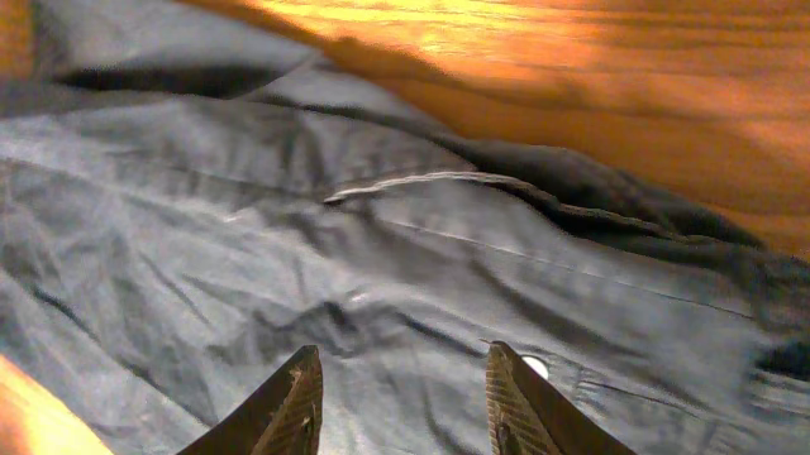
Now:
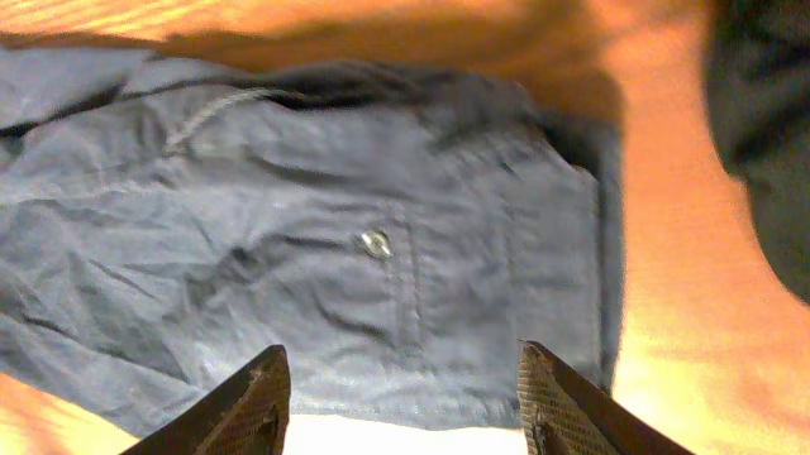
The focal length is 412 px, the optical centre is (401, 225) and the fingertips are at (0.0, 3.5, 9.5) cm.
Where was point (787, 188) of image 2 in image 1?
out of view
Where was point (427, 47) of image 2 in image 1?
[683, 170]
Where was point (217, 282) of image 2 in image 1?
[297, 336]
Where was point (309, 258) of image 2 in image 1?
[433, 355]
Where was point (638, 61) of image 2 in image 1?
out of view
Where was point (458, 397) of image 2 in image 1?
out of view
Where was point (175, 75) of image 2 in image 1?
[350, 99]
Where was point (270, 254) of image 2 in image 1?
[378, 329]
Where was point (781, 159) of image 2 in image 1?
out of view
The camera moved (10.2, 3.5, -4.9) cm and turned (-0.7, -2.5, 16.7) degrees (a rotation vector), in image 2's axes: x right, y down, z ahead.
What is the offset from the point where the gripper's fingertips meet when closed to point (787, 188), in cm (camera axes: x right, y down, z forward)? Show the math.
Same point in image 1: out of view, so can't triangulate
Depth by eye: about 18.5 cm
Right of the camera: about 17.6 cm
Down from the camera: about -1.7 cm
Offset = (right, down, depth) - fingertips = (17.6, -1.7, 18.5) - (0.0, 3.5, 9.5) = (17.6, -5.2, 9.0) cm
If I closed now, would that point be between the fingertips? no
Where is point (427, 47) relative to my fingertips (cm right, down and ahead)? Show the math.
Same point in image 1: (683, 170)
Lens distortion: small
With the camera's turn undone = (683, 170) rotated by (0.7, 2.5, -16.7) degrees = (681, 79)
Parallax in x = 681 - 427 = 254 px
Pixels from centre = 681 - 401 = 280 px
Depth = (focal length * move right - pixels from centre * move ahead) / parallax = (412 * 10.2 - 280 * (-4.9)) / 254 = (4202.4 - (-1372)) / 254 = 5574.4 / 254 = 21.9 cm
Right of the camera = (x - centre x) * depth / focal length = (427 - 401) * 21.9 / 412 = 1.4 cm
Down from the camera = (y - centre y) * depth / focal length = (47 - 225) * 21.9 / 412 = -9.5 cm
Offset = (right, down, depth) - fingertips = (1.4, -9.5, 21.9) - (0.0, 3.5, 9.5) = (1.4, -13.0, 12.4) cm
If I closed now, would that point be between the fingertips? no
